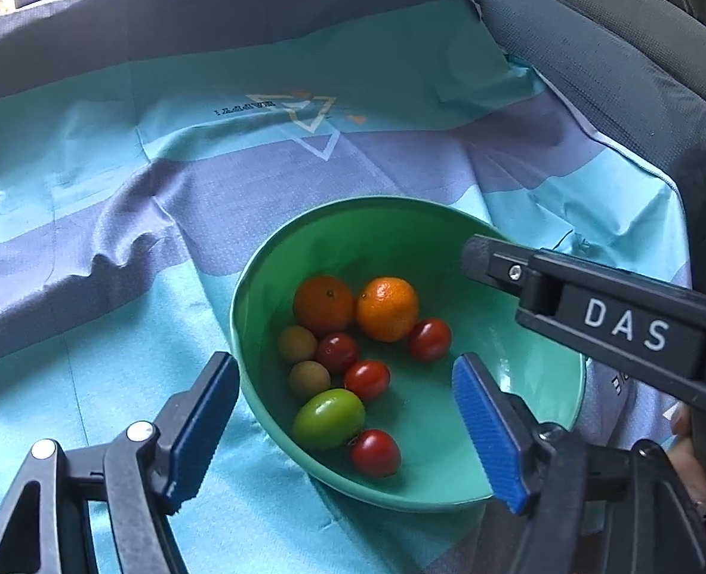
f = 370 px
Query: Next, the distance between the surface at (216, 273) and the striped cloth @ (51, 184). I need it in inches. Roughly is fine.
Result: Close to 10in.
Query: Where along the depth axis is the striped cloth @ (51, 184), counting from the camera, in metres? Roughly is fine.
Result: Approximately 0.30m.
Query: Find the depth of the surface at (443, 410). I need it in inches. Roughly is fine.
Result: Looks like 9in.
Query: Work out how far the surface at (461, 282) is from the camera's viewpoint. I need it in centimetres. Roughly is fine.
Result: 27cm, roughly.
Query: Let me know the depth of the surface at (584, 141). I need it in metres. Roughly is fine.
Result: Looks like 0.50m.
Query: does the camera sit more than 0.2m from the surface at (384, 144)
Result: yes
